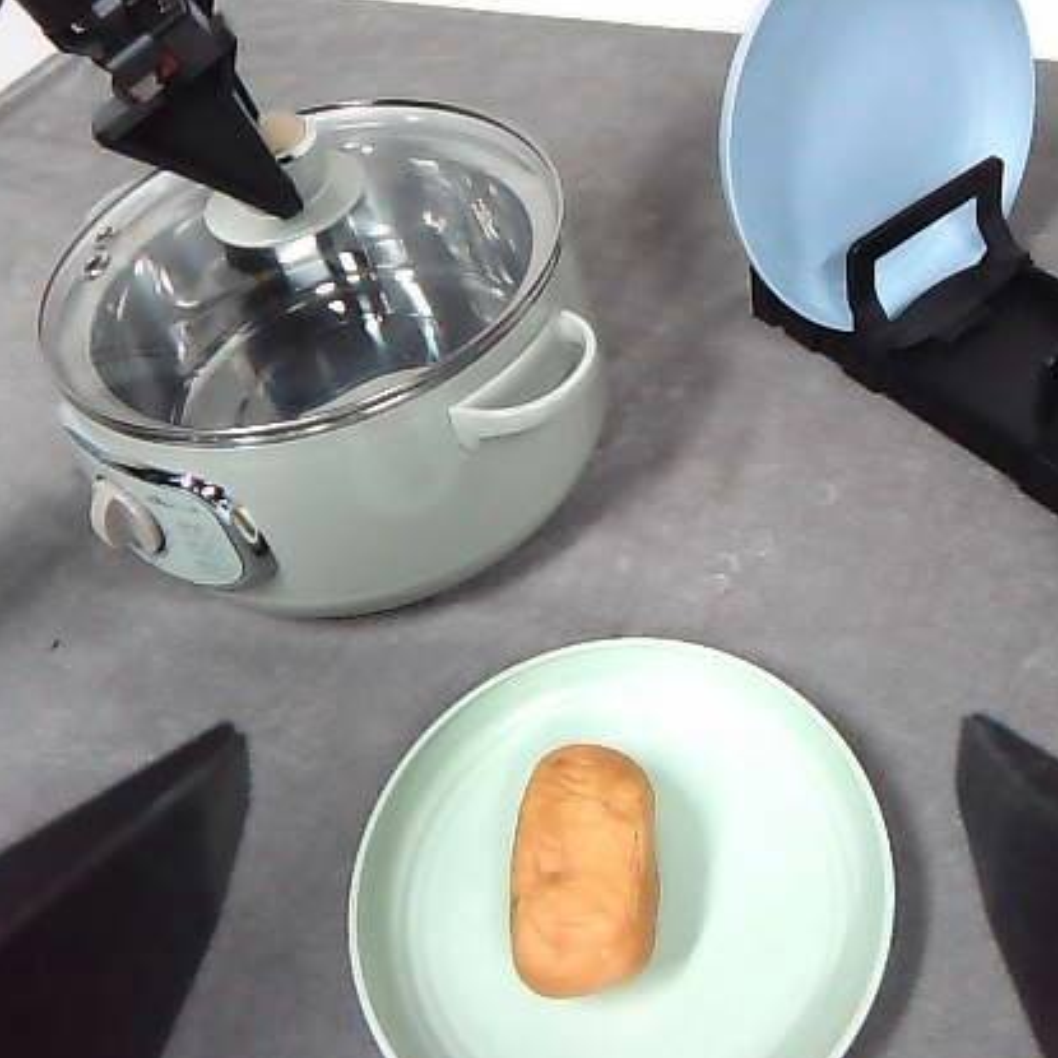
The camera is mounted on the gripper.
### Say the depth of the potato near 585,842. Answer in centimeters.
40.2

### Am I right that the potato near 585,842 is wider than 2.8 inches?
Nope

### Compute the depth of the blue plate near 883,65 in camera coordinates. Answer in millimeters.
589

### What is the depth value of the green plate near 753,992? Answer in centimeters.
40.7

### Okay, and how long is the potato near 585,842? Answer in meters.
0.084

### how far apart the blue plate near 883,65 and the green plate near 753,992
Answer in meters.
0.442

